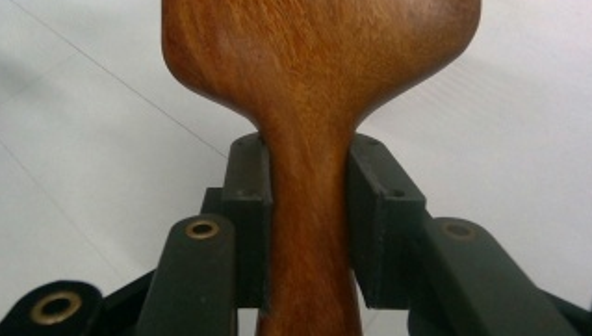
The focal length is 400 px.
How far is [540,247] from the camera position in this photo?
21.7 centimetres

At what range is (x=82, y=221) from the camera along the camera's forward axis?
237mm

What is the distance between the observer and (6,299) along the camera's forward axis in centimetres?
21.3

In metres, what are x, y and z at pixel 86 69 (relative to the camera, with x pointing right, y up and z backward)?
(-0.171, 0.080, -0.313)

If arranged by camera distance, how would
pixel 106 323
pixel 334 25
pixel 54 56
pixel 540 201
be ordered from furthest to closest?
pixel 54 56
pixel 540 201
pixel 334 25
pixel 106 323

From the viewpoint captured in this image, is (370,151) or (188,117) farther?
(188,117)

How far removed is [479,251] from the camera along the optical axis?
0.223 feet

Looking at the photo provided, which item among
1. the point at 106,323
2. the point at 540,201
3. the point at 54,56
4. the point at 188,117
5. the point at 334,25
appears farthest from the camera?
the point at 54,56

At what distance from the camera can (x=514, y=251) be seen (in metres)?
0.216

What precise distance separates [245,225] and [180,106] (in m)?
0.230

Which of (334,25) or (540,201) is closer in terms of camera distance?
(334,25)

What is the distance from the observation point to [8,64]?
0.322 m

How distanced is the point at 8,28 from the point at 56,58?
0.263ft

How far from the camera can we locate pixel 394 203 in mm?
72

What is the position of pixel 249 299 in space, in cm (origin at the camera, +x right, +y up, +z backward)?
(-0.9, -2.4, -7.5)

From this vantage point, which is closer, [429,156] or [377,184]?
[377,184]

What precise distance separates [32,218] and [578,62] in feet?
1.226

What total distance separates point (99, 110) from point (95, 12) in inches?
5.16

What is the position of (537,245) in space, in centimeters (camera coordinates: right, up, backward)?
(12.3, -3.9, -21.7)

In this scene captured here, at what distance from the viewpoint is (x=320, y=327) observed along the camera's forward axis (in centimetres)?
8.1

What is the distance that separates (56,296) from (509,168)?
9.64 inches

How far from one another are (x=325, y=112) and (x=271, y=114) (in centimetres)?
1.1

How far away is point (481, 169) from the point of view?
244mm
